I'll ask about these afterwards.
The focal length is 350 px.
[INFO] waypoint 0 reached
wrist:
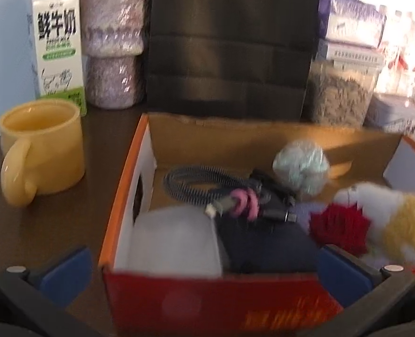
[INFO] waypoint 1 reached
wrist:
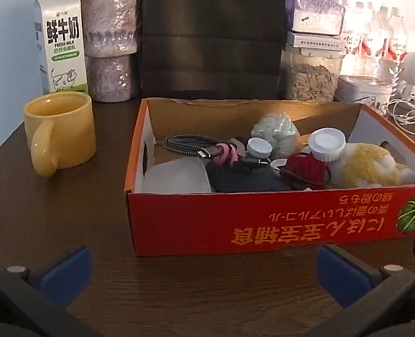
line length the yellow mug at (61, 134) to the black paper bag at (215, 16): 0.35 m
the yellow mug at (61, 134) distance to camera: 0.41 m
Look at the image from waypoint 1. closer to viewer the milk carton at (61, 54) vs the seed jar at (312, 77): the milk carton
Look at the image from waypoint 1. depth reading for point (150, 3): 0.57 m
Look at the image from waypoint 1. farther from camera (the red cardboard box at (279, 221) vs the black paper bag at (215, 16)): the black paper bag
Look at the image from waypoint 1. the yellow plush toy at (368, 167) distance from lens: 0.33 m
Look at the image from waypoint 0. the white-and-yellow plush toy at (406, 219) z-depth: 0.25 m
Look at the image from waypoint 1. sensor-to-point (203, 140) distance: 0.42 m
